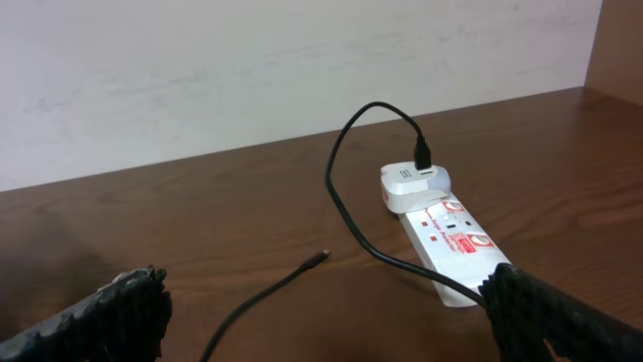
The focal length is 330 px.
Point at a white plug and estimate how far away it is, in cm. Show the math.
Pixel: (414, 189)
Opposite edges: (383, 191), (449, 180)
Size in the image = sqrt((449 - 383)^2 + (191 - 180)^2) = 67 px
Real size ≈ 6.9 cm
Distance from the camera = focal length * real size / size in the image = 330 * 6.9 / 67 = 34.0 cm
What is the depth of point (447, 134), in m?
0.534
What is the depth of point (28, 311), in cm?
34.6
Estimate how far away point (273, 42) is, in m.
0.529
